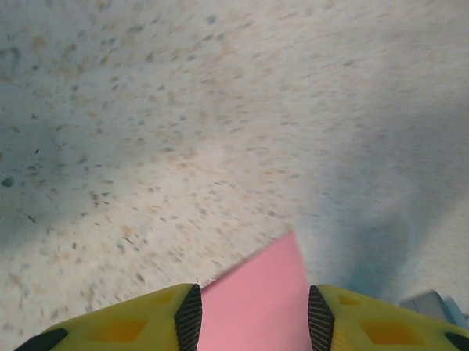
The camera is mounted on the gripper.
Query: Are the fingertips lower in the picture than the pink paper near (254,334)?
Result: no
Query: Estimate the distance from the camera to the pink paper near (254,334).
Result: 175mm
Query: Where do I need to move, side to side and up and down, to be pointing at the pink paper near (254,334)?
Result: 0mm right, 82mm down
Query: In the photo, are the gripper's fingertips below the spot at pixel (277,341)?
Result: no
